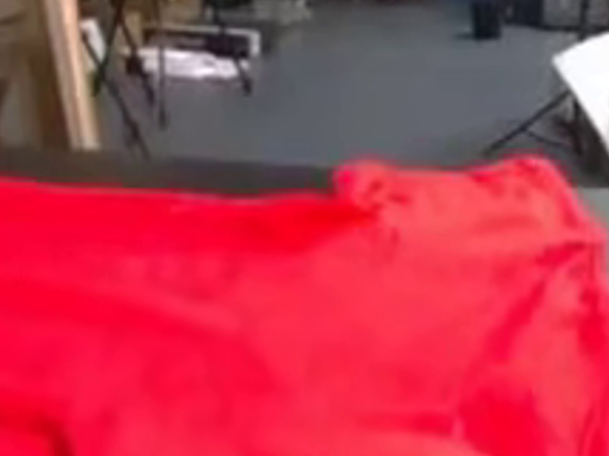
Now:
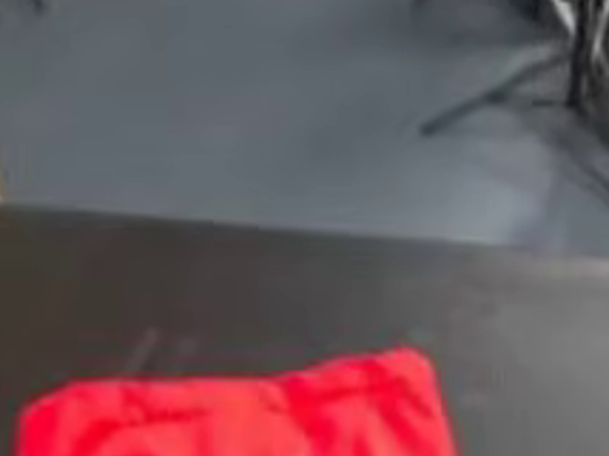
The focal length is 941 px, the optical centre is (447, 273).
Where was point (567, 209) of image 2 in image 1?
out of view
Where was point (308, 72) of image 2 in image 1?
hidden
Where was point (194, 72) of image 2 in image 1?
hidden
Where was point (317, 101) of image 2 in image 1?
hidden
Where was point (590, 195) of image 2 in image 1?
out of view
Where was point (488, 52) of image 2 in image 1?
hidden
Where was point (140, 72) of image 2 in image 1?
hidden
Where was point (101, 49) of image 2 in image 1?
hidden
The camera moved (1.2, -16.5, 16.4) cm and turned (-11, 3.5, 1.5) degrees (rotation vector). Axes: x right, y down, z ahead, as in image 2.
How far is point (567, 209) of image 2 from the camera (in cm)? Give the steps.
In image 1: out of view, so can't triangulate
Depth ≈ 206.2 cm
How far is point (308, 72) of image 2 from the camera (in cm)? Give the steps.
In image 1: hidden, so can't triangulate
Depth ≈ 267.3 cm
